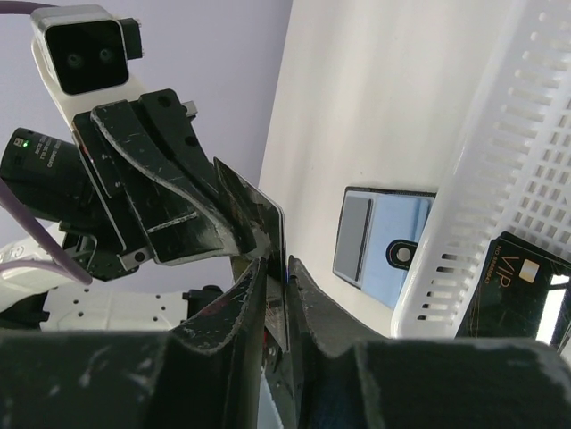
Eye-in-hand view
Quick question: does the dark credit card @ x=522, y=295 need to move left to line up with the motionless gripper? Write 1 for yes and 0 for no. 1
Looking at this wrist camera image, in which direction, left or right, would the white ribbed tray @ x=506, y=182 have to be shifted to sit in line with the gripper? left
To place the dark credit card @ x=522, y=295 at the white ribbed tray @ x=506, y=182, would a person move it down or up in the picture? up
